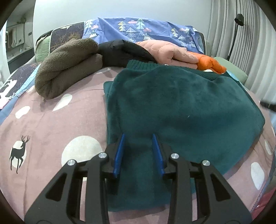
Q1. How much distance separates the camera from the black garment @ (121,52)?
A. 214 millimeters B. 308 millimeters C. 149 millimeters
A1. B.

Q2. From where this photo was taken, how far away is the pink bedspread @ (52,124)?
A. 626 millimeters B. 319 millimeters C. 163 millimeters
A2. C.

Q3. What's the distance between the brown fleece @ (69,64) and the peach quilted jacket @ (167,52)?
A. 179 millimeters B. 95 millimeters C. 629 millimeters D. 336 millimeters
A3. D.

Q4. What depth does the camera see the orange jacket @ (210,64) at?
A. 385 millimeters B. 207 millimeters
A4. A.

